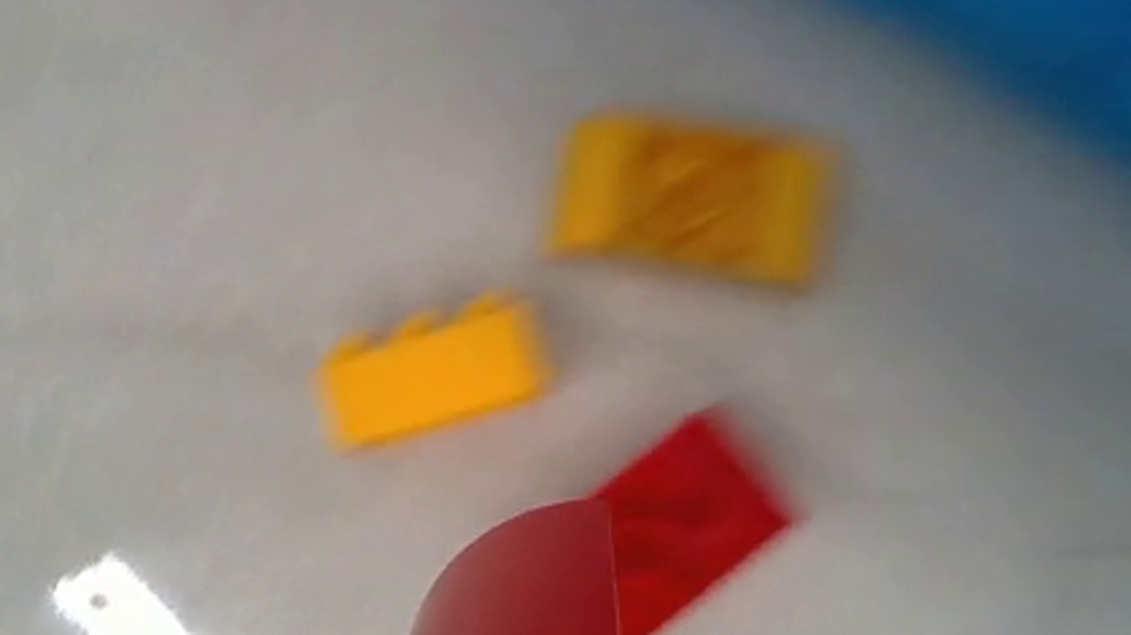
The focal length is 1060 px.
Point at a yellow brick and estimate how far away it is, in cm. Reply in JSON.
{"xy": [437, 375], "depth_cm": 22.9}
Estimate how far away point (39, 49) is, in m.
0.29
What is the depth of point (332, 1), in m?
0.27
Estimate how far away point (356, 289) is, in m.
0.27
